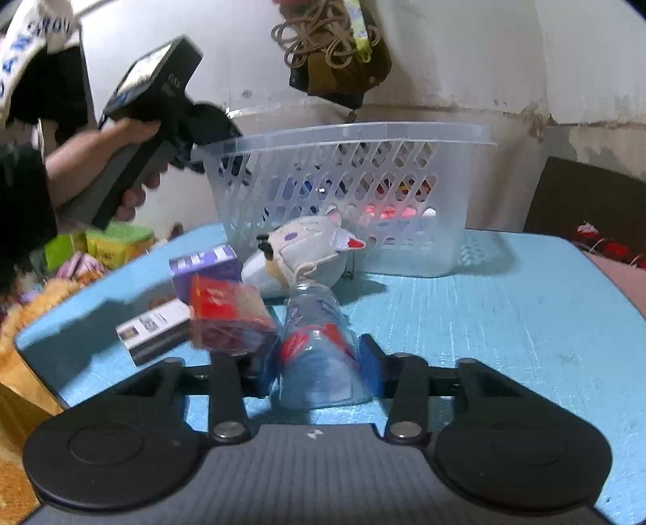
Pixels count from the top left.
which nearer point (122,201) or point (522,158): point (122,201)
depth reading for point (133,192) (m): 0.209
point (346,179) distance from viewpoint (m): 0.233
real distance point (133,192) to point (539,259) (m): 0.404
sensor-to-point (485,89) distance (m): 0.844
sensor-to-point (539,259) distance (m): 0.266
